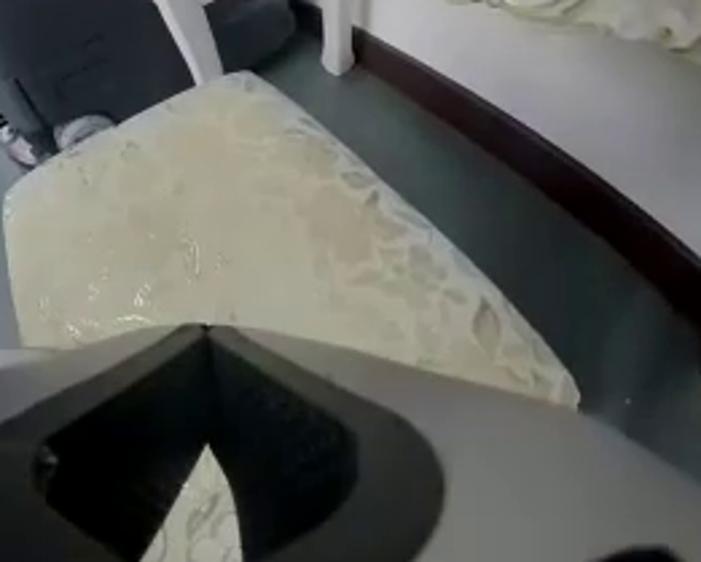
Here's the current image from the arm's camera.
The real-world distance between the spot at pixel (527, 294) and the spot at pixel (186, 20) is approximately 75.2 centimeters.
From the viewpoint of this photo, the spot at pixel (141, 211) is 25.3 centimeters away.
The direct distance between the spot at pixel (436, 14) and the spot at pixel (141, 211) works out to 72.5 centimeters.
